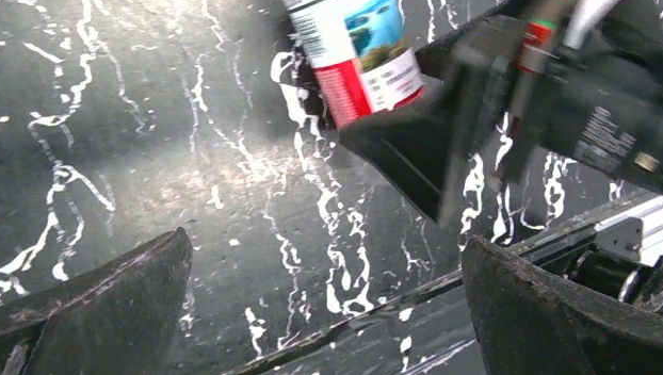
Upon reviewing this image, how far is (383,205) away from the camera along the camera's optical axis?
14.50 inches

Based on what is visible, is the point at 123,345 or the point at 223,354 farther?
the point at 223,354

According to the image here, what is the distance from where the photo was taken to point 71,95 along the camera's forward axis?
0.257 meters

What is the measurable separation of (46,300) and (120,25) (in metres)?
0.215

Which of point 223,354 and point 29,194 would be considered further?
point 223,354

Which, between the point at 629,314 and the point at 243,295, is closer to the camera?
the point at 629,314

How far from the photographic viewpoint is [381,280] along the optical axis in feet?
1.257

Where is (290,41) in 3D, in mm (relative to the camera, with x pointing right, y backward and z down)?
(-27, -306, -97)

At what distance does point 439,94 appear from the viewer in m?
0.185

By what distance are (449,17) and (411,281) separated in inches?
8.62

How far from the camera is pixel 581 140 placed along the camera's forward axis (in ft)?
0.643

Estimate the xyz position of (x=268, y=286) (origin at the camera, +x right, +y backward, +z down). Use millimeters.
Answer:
(-46, -338, 72)

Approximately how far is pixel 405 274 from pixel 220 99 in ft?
0.696

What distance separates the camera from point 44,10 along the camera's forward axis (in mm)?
243

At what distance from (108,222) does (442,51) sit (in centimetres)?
23.1

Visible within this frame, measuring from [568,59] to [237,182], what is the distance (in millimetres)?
210

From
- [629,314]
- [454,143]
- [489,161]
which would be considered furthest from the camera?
[489,161]

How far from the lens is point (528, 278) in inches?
4.03

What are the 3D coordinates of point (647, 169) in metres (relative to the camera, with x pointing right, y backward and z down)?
(0.130, -0.188, -0.007)

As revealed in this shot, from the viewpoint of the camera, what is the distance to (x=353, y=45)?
26.3cm

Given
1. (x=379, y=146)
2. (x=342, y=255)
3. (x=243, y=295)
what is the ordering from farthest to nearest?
(x=342, y=255)
(x=243, y=295)
(x=379, y=146)

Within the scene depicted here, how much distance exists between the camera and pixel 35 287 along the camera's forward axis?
0.269m

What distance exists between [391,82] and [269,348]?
0.710ft
